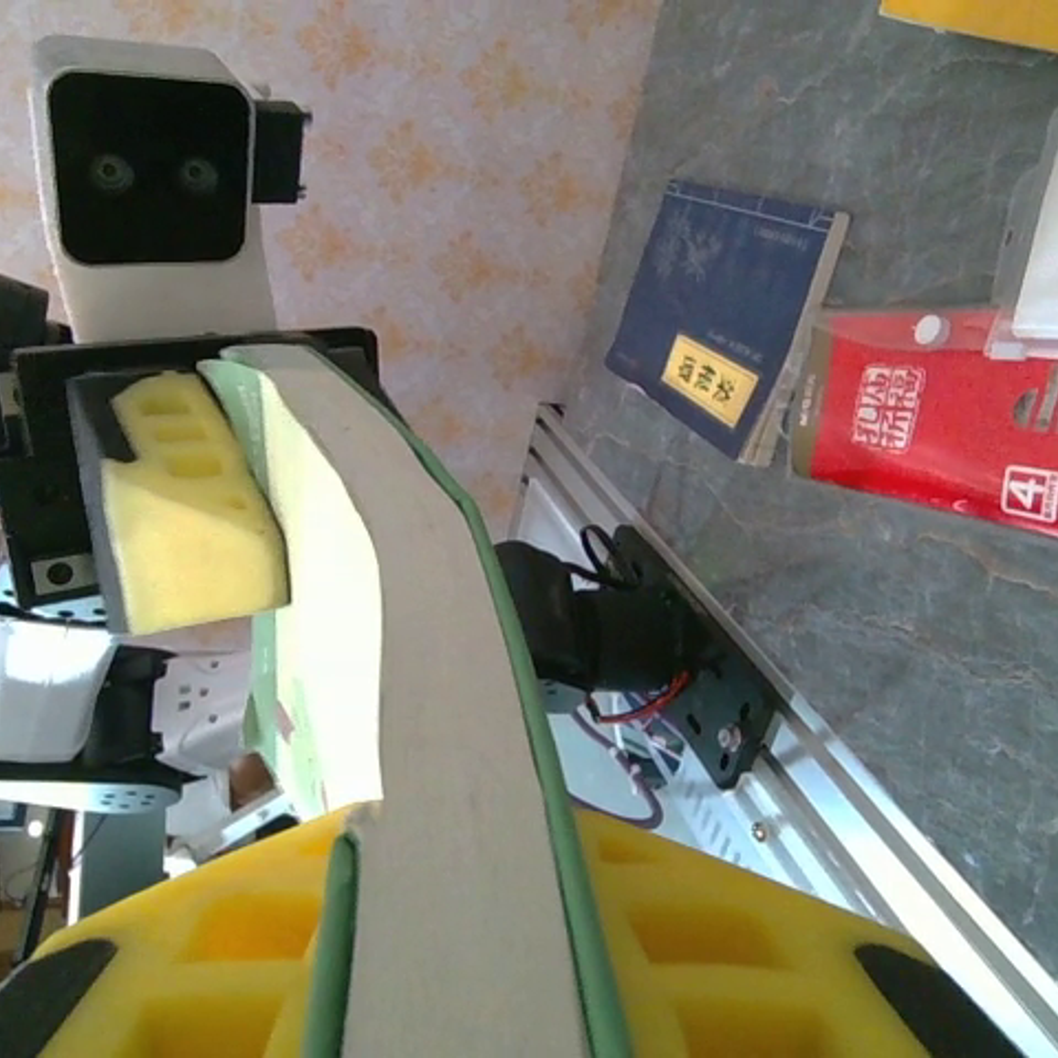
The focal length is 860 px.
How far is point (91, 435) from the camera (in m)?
0.15
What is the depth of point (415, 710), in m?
0.08
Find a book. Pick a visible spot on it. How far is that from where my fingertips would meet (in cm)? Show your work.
Where the fingertips would meet: at (488, 845), depth ≈ 9.3 cm
Book: at (737, 265), depth ≈ 48.2 cm
Forward = object depth - fingertip depth = 48.2 - 9.3 = 38.9 cm
Right of the fingertips ≈ 14.1 cm
Down from the fingertips ≈ -17.9 cm
Straight-line distance = √(forward² + right² + down²) = √(38.9² + 14.1² + (-17.9)²) = 45.1 cm
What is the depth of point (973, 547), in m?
0.33
